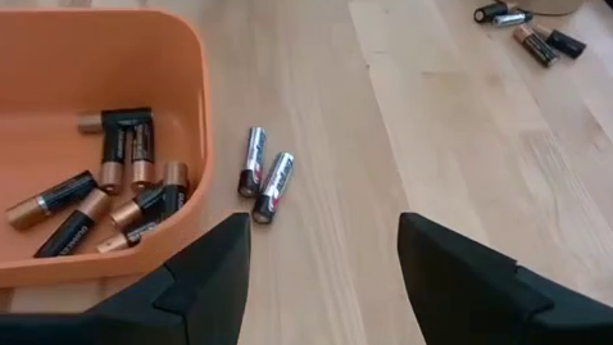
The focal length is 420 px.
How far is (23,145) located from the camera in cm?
25.7

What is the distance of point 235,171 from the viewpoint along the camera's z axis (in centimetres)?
27.6

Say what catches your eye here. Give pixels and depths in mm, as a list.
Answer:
- orange tray [27, 32]: 226 mm

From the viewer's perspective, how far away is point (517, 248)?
27.6 centimetres

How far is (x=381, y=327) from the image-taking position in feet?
0.770

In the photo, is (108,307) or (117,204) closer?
(108,307)

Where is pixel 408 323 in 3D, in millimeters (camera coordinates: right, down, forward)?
(57, 84, 238)

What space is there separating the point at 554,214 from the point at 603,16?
0.291 meters

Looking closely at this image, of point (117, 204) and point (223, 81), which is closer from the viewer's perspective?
point (117, 204)

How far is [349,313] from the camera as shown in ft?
0.775

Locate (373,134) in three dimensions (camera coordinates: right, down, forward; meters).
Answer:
(0.050, -0.029, 0.312)

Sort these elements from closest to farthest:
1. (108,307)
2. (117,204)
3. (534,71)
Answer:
1. (108,307)
2. (117,204)
3. (534,71)

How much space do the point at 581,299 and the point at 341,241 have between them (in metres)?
0.195

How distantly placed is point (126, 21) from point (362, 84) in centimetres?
18.5

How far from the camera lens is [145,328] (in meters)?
0.047

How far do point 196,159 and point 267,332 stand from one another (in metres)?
0.111

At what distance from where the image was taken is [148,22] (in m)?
0.235

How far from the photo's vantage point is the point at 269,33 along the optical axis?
0.358 metres
